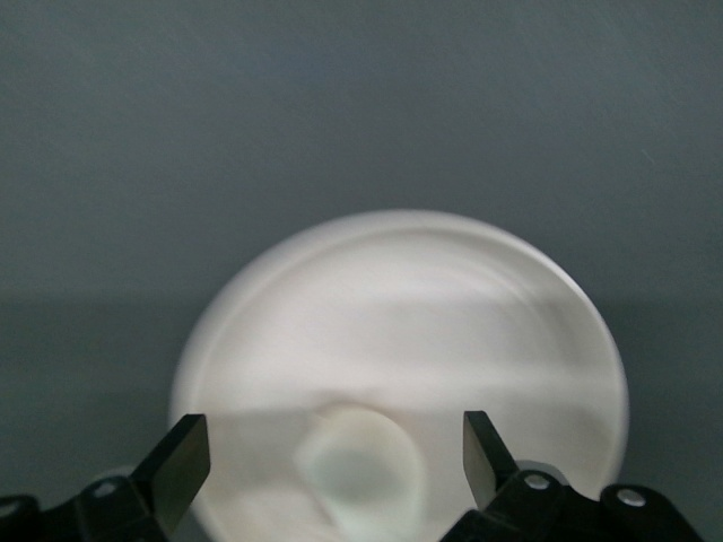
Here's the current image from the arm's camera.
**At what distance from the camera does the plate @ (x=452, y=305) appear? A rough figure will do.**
208 millimetres

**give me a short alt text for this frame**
Blurry wrist-camera view of two gripper fingers over a round white plate with a pale rounded object on it, against a grey surface.

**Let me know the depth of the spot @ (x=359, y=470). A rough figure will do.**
221 millimetres

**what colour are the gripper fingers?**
The gripper fingers are black.

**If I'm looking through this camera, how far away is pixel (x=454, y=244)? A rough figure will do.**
203 millimetres

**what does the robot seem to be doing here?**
It seems to be picking up or placing a pale rounded object on a plate, though one still can't show which.

